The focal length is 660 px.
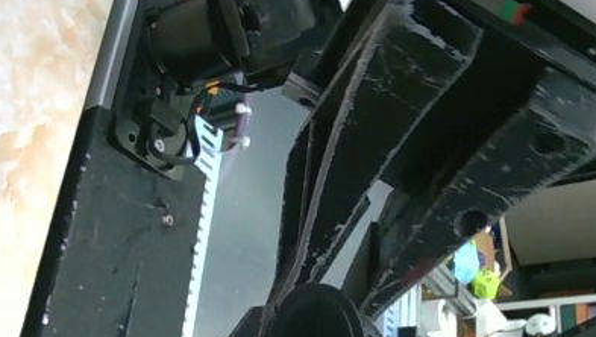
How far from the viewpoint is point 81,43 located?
1.483ft

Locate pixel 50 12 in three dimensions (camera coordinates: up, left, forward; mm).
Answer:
(98, 158, 434)

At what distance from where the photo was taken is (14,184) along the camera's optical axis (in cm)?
38.2

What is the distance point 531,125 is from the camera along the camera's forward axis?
157 millimetres

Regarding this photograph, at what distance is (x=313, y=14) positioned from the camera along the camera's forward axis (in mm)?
432

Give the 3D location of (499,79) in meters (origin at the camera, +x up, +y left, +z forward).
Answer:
(0.022, -0.050, 0.165)

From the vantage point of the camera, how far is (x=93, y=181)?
432mm

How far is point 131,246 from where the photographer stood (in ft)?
1.464

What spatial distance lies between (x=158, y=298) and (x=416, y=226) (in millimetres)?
312

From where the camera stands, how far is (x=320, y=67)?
0.723ft

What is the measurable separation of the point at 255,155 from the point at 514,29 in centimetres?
46.0

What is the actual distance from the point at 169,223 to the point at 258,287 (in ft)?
0.408

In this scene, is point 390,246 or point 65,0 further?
point 65,0

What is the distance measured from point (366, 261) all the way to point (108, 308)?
269 mm

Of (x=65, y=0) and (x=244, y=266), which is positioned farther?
(x=244, y=266)

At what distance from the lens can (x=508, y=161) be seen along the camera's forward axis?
165 mm

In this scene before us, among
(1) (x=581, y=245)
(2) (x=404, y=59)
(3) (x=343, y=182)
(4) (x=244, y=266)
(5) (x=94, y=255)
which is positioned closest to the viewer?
(2) (x=404, y=59)

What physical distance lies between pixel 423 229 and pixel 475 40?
2.12 inches

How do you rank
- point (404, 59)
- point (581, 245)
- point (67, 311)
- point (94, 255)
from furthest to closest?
point (581, 245) → point (94, 255) → point (67, 311) → point (404, 59)

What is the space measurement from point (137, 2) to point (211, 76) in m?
0.080

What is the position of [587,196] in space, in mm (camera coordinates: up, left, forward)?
(-186, -1891, 4239)

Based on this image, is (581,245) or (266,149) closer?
(266,149)

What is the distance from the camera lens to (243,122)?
593 mm
